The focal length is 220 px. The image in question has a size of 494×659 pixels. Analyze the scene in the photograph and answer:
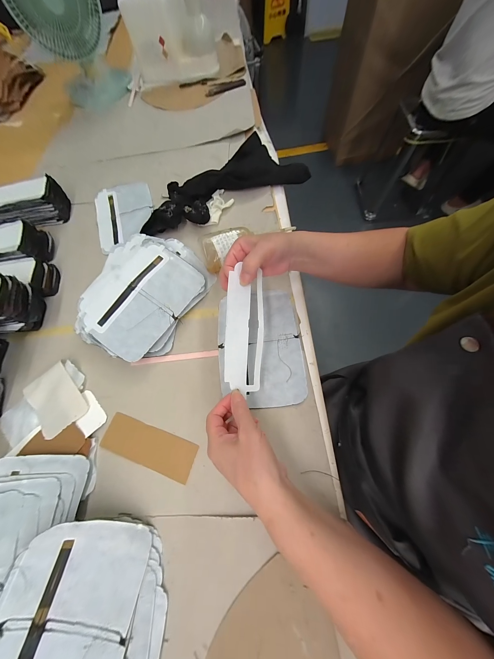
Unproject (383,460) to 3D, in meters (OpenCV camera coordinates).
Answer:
(0.183, 0.176, 0.291)

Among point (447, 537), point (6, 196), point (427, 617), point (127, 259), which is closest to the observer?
point (427, 617)

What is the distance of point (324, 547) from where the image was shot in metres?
0.186

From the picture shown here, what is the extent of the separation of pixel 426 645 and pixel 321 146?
2210 mm

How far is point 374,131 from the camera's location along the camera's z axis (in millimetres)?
1448

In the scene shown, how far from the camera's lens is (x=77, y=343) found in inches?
15.22

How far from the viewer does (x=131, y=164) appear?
1.724ft

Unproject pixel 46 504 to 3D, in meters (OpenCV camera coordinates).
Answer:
(-0.258, 0.225, 0.277)

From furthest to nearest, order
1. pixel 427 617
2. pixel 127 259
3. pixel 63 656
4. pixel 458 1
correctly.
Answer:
1. pixel 458 1
2. pixel 127 259
3. pixel 63 656
4. pixel 427 617

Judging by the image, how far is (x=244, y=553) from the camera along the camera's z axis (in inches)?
10.29

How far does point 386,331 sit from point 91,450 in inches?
47.03

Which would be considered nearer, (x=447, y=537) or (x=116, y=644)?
(x=447, y=537)

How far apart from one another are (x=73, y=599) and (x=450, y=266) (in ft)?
1.845

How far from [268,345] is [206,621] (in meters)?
0.335

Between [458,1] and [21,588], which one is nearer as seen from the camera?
[21,588]

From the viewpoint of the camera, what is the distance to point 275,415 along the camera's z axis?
31.8 centimetres

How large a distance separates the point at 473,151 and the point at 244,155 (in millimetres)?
1398

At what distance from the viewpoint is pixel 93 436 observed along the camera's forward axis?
32.9 cm

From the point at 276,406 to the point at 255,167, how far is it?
477 mm

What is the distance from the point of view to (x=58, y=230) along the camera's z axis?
0.490m

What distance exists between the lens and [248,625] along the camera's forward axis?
240 millimetres

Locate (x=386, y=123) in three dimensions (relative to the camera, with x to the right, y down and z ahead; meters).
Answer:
(0.917, -1.348, 1.416)

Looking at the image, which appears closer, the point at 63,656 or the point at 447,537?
the point at 447,537
